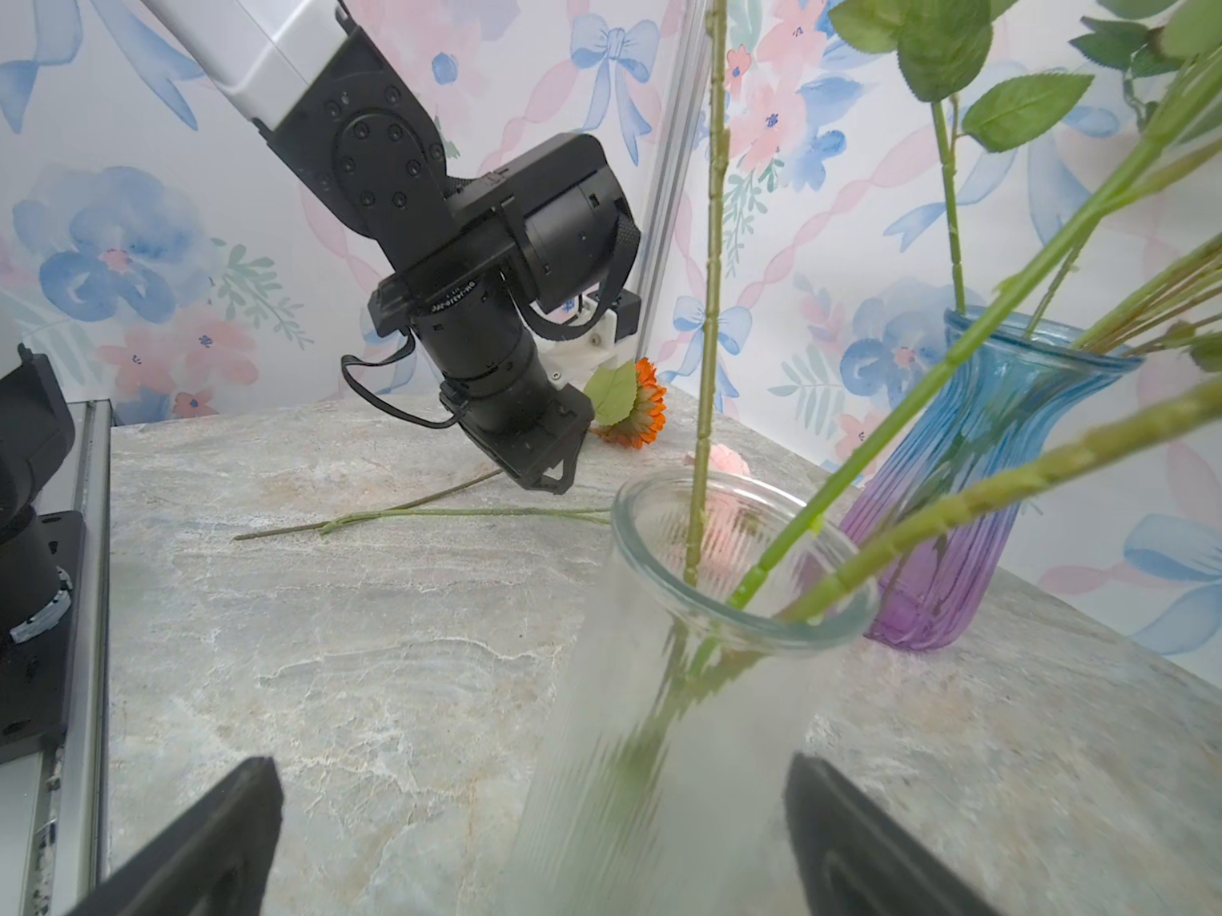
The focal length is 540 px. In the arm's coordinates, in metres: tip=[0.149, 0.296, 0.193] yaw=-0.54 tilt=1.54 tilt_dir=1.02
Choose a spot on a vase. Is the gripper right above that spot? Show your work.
Vase: pixel (1026, 378)
Spot straight below the gripper: below the picture
Error right in the picture ≈ 0.294 m
Error up in the picture ≈ 0.241 m
Picture right, in the arm's axes = (cos(yaw), sin(yaw)) = (cos(-0.54), sin(-0.54)) = (0.858, -0.514)
Picture up, in the arm's axes = (-sin(yaw), cos(yaw)) = (0.514, 0.858)
Move = error right × picture right + error up × picture up = 0.294 × (0.858, -0.514) + 0.241 × (0.514, 0.858) = (0.376, 0.056) m
Target = tip + move = (0.149, 0.296) + (0.376, 0.056) = (0.525, 0.352) m
Length of the move = √(0.376² + 0.056²) = 0.380 m
Lined up (within 0.02 m)? 0.380 ≥ 0.02, so no
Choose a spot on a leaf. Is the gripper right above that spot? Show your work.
Leaf: pixel (1026, 105)
Spot straight below the gripper: below the picture
Error right in the picture ≈ 0.255 m
Error up in the picture ≈ 0.284 m
Picture right, in the arm's axes = (cos(yaw), sin(yaw)) = (cos(-0.54), sin(-0.54)) = (0.858, -0.514)
Picture up, in the arm's axes = (-sin(yaw), cos(yaw)) = (0.514, 0.858)
Move = error right × picture right + error up × picture up = 0.255 × (0.858, -0.514) + 0.284 × (0.514, 0.858) = (0.365, 0.113) m
Target = tip + move = (0.149, 0.296) + (0.365, 0.113) = (0.514, 0.409) m
Length of the move = √(0.365² + 0.113²) = 0.382 m
Lined up (within 0.02 m)? 0.382 ≥ 0.02, so no
